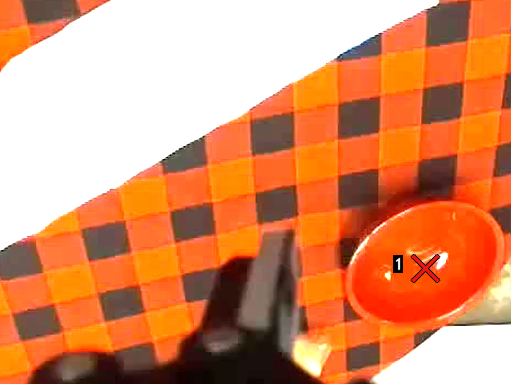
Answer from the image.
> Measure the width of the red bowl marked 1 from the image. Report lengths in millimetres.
Around 165 mm across.
